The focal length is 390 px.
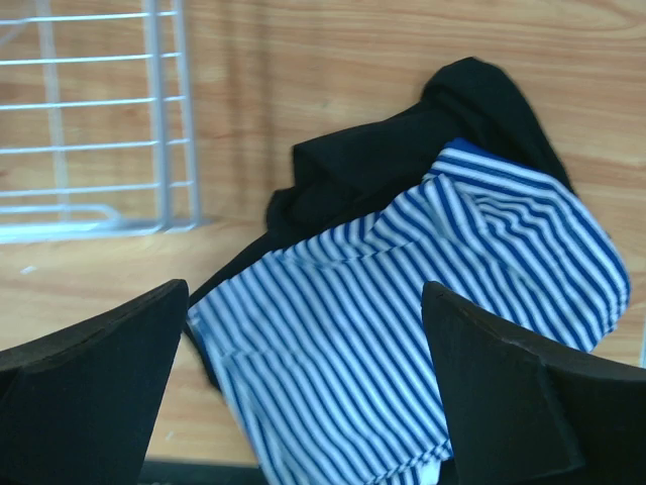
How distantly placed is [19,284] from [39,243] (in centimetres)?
3.5

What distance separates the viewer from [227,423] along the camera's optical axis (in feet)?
0.984

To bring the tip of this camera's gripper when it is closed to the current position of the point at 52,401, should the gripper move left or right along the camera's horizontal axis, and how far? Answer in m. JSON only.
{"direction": "left", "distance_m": 0.045}

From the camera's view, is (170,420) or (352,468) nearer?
(352,468)

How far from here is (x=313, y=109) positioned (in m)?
0.291

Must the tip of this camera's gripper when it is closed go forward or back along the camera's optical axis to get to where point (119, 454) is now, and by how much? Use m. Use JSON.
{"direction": "back", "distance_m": 0.049}

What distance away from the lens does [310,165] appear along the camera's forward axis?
0.885 feet

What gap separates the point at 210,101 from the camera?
0.945 ft

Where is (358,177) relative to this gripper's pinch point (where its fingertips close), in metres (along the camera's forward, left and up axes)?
(0.097, -0.031, 0.059)

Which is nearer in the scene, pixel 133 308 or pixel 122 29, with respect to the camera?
pixel 133 308

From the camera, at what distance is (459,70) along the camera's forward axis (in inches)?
10.18

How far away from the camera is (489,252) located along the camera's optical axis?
0.773ft

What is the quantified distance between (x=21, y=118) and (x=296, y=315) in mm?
247

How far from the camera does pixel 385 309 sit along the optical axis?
0.850 ft

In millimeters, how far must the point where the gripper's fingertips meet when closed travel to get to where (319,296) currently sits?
118

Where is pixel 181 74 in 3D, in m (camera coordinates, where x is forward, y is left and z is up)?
(0.286, 0.102, 0.121)

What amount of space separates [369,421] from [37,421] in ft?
0.769

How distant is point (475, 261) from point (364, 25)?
7.43 inches

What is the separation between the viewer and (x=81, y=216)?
288mm

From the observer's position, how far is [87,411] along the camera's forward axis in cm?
8.6

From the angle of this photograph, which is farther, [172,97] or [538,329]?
[172,97]

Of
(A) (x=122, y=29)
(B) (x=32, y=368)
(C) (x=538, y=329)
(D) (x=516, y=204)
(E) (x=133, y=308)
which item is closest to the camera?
(B) (x=32, y=368)

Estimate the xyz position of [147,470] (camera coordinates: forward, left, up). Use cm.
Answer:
(30.2, 13.4, -17.9)

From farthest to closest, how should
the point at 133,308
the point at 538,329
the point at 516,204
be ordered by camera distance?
the point at 538,329 → the point at 516,204 → the point at 133,308

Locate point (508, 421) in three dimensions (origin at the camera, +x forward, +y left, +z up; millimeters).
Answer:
(83, -40, -39)

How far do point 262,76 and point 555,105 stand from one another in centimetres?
22.3

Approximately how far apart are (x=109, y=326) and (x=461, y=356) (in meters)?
0.093
